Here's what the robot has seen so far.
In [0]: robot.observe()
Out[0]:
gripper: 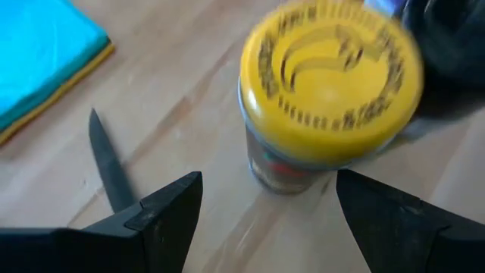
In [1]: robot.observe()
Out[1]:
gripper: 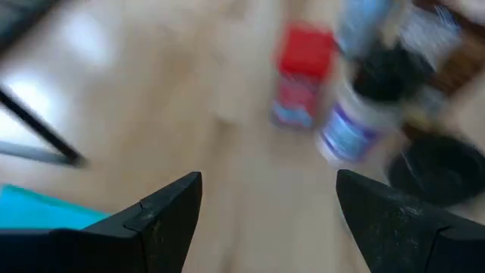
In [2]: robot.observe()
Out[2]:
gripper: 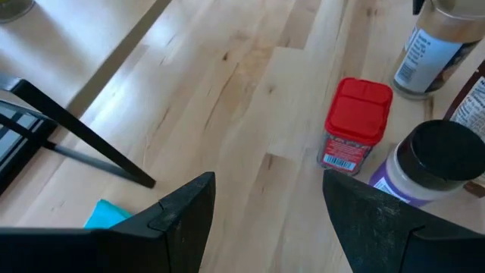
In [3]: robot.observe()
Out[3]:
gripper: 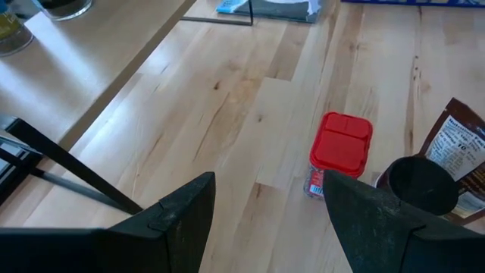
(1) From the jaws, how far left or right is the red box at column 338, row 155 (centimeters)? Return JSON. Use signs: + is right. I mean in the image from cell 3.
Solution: {"right_cm": 7.3}
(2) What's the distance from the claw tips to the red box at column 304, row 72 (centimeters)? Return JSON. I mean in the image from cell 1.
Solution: {"result_cm": 12.0}
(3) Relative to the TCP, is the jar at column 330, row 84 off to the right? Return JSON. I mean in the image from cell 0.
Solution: {"result": true}
